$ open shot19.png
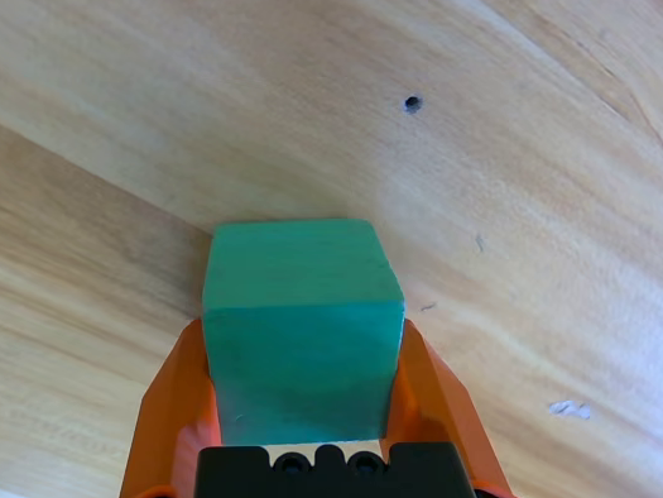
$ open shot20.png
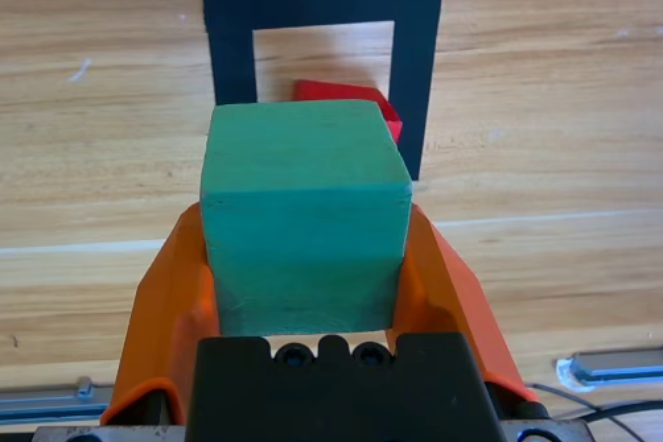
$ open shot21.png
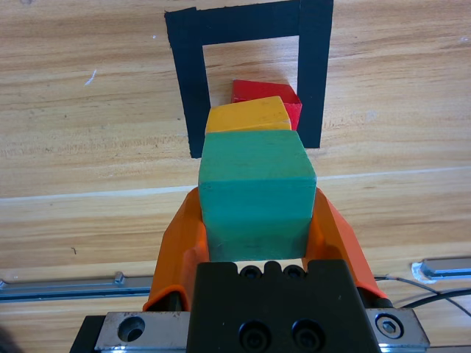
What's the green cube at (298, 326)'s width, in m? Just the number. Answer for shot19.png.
0.041

